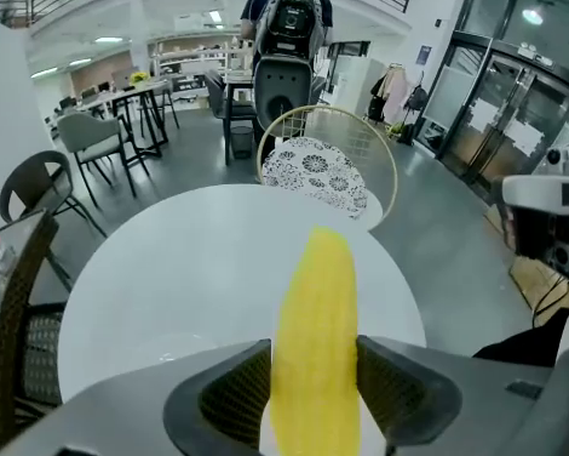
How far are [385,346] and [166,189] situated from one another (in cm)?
181.0

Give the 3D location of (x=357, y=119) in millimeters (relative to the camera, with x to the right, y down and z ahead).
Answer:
(292, -465, 684)

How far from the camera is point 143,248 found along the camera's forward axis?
9.94 inches

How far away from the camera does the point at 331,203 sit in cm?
64.2

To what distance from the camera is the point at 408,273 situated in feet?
3.67

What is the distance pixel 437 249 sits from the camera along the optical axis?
1302 mm

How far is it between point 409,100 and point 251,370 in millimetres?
4501

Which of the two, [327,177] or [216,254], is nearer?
[216,254]

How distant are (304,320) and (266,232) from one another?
0.20 m

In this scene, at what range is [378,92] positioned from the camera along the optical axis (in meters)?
3.46

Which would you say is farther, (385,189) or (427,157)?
(427,157)

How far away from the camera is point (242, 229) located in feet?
0.96

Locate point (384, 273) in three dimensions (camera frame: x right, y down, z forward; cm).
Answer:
(14.9, 6.7, 24.2)

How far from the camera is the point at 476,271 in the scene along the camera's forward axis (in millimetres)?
1145

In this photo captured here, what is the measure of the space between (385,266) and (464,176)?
4.09m

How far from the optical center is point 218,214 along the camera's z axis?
31.3cm

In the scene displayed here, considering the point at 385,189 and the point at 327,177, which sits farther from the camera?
the point at 385,189

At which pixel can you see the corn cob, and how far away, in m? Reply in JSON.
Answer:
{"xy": [317, 331], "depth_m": 0.091}
